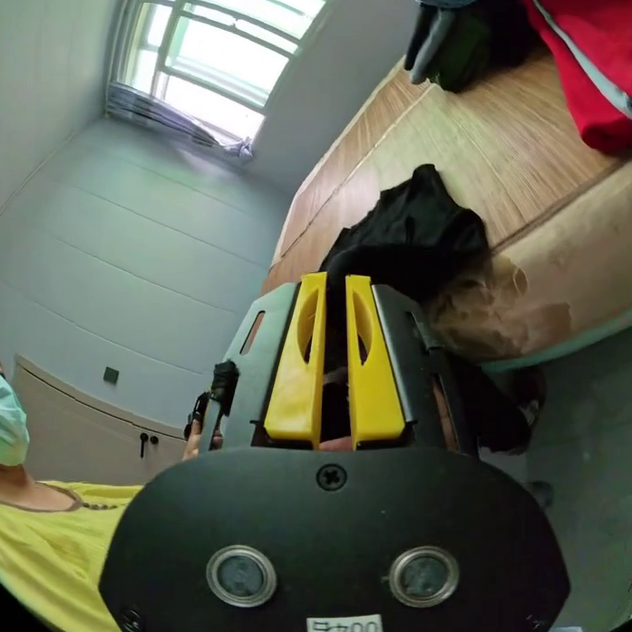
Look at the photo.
Q1. Going by depth from the camera, is the spot at 107,320 the nearer one relative to the spot at 272,92?
A1. yes

Q2. How far does the spot at 126,199 sit from the spot at 309,470 in metres?
A2. 3.02 metres

Q3. How far from the camera would you say the spot at 147,198 is in metres?
A3. 2.15 metres

Q4. I need to know: is the spot at 490,270 nearer the camera than the spot at 126,199 is?
A4. yes

Q5. Need depth of the spot at 148,374 from the camera. (Unit: metres)
A5. 1.78 metres

Q6. Tell me the distance between the spot at 147,198 and the spot at 148,374. (Unit: metres)
A6. 1.77 metres

Q7. What depth would a depth sensor at the camera report for the spot at 309,470 in metres?
A7. 0.05 metres

